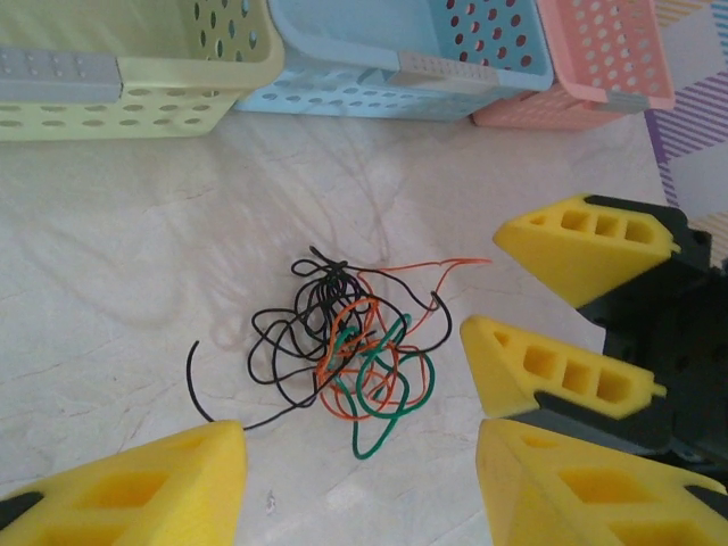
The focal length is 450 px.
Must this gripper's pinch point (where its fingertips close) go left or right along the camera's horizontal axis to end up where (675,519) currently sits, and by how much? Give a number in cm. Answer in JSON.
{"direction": "right", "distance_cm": 4.0}

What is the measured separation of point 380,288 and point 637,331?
14.8 cm

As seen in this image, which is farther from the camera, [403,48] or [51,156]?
[403,48]

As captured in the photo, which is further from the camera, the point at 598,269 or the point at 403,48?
the point at 403,48

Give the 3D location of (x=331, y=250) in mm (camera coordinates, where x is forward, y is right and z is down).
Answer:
(279, -16, -15)

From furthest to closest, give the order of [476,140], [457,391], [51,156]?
1. [476,140]
2. [457,391]
3. [51,156]

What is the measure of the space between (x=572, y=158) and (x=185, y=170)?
389 millimetres

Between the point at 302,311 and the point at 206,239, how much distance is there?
67 mm

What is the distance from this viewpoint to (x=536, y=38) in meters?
0.30

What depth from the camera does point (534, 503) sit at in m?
0.07

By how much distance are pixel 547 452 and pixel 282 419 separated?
7.52 inches

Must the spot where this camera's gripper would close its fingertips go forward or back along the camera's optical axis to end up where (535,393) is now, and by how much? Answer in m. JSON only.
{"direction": "forward", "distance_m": 0.052}

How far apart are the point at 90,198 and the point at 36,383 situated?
0.09m

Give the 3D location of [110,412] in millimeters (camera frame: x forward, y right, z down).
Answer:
(200, -111, 62)

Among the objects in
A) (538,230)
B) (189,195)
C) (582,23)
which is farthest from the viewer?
(582,23)

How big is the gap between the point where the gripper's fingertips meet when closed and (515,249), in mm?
132

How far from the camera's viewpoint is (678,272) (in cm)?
16.9

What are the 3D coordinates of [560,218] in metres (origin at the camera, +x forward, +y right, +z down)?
(0.182, 0.083, -0.023)

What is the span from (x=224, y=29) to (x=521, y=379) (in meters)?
0.20

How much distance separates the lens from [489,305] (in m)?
0.35

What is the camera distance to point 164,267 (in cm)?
22.3

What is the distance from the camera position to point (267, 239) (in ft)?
0.84

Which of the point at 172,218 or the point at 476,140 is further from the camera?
the point at 476,140

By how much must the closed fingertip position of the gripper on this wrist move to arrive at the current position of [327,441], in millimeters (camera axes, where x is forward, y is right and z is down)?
(163, -18, 61)

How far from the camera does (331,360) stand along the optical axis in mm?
257

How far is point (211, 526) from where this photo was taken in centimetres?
7.4

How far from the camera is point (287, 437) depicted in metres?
0.24
